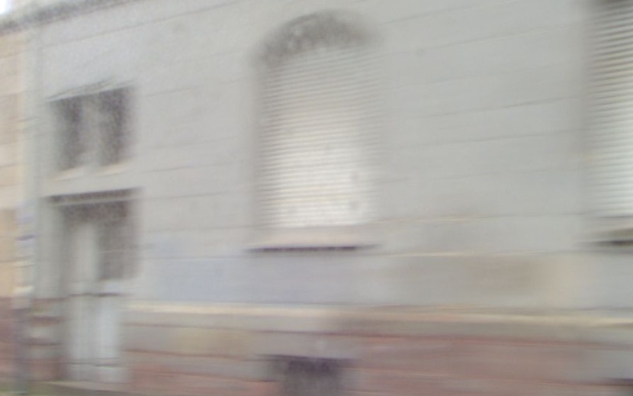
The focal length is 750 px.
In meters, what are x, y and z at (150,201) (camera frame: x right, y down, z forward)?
(-1.89, 0.04, 8.50)

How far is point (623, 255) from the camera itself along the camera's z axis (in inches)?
235

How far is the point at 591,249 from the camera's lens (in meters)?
6.09

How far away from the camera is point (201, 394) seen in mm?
7808

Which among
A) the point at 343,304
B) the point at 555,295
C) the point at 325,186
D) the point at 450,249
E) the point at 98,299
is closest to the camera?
the point at 555,295

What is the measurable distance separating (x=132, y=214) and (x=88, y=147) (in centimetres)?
109

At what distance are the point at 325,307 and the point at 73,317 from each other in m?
3.89

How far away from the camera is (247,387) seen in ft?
24.7

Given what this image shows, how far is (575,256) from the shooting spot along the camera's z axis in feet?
20.1

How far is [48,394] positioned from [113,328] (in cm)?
112

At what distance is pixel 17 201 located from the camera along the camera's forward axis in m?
9.65

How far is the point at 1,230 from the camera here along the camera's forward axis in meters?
9.80

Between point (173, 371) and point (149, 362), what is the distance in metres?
0.35

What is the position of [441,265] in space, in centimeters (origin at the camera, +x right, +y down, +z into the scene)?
(111, 59, 669)

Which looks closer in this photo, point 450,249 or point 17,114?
point 450,249

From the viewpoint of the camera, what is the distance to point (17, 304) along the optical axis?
9.52 m

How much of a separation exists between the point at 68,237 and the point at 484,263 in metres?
5.52

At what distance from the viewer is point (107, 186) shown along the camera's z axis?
29.1 ft

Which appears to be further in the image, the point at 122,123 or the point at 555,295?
the point at 122,123

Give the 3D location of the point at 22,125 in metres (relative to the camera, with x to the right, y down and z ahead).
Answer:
(-3.82, -0.90, 9.73)

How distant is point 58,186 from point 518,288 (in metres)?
5.81

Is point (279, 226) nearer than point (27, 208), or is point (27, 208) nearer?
point (279, 226)

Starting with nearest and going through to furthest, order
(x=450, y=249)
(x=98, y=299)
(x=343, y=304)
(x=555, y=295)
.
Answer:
(x=555, y=295)
(x=450, y=249)
(x=343, y=304)
(x=98, y=299)
